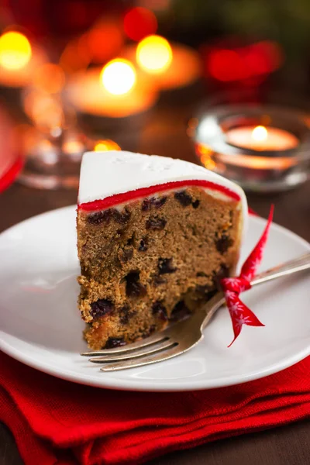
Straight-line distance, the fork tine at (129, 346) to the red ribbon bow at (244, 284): 0.069 m.
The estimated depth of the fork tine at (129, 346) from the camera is 0.425 m.
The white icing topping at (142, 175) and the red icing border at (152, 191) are 0.009 m apart.
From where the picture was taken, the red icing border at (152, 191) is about 0.427 m away.
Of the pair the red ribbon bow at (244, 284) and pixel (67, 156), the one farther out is pixel (67, 156).
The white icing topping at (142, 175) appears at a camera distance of 0.428 m.
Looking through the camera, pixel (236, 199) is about 0.453 m away.
